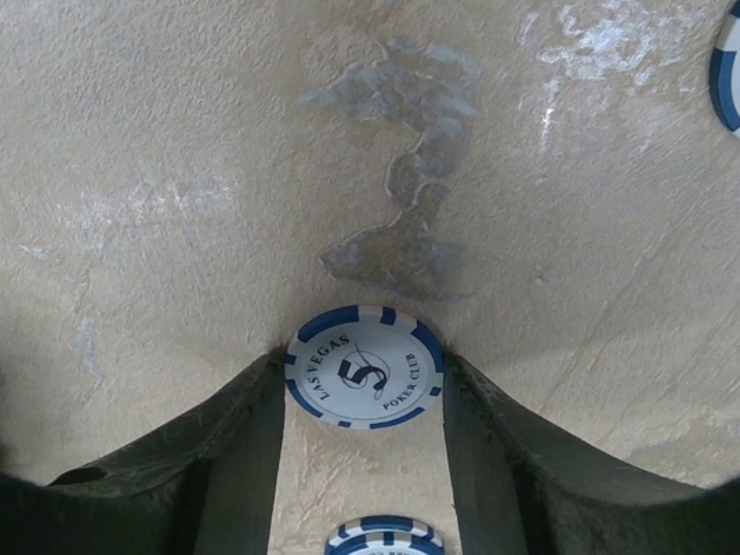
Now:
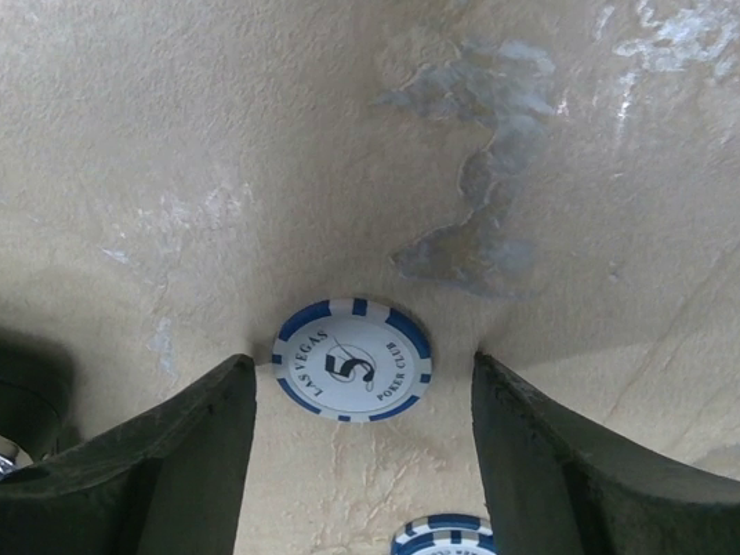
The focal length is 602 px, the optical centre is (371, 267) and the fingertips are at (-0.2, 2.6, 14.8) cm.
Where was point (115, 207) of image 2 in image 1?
[31, 201]
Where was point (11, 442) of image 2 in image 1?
out of view
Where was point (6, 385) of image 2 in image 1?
out of view
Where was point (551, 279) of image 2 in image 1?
[479, 282]
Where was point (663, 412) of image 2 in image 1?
[589, 412]
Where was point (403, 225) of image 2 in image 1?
[332, 225]
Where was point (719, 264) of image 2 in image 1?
[641, 269]
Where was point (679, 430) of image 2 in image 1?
[604, 430]
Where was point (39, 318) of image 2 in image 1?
out of view
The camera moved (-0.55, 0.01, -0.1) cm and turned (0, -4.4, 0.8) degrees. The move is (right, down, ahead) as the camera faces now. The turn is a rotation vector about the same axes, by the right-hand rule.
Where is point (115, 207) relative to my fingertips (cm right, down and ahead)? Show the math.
Same point in image 1: (31, 201)
Lens distortion: small
Without the rotation = (31, 201) rotated by (0, 4.4, -0.8) degrees = (89, 208)
Shift in x = 89 - 115 = -26 px
Pixels from centre = 89 - 371 = -282 px
Depth = (focal length * move right - pixels from centre * move ahead) / shift = (602 * (-0.55) - (-282) * (-0.1)) / (-26) = (-331.1 - 28.2) / (-26) = -359.3 / (-26) = 13.8 cm
Right of the camera = (x - centre x) * depth / focal length = (115 - 371) * 13.8 / 602 = -5.9 cm
Down from the camera = (y - centre y) * depth / focal length = (207 - 267) * 13.8 / 602 = -1.4 cm
From the fingertips = (right, down, depth) - fingertips = (-5.9, -1.4, 13.8) - (-0.2, 2.6, 14.8) = (-5.7, -4.0, -1.0) cm
Is that point where the fingertips would close? no
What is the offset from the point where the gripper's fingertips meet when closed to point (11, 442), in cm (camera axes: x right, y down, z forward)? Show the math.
Same point in image 1: out of view, so can't triangulate
Estimated depth ~ 13.2 cm
Right of the camera = (x - centre x) * depth / focal length = (11 - 371) * 13.2 / 602 = -7.9 cm
Down from the camera = (y - centre y) * depth / focal length = (442 - 267) * 13.2 / 602 = 3.8 cm
From the fingertips = (right, down, depth) - fingertips = (-7.9, 3.8, 13.2) - (-0.2, 2.6, 14.8) = (-7.7, 1.2, -1.6) cm
Is that point where the fingertips would close? no
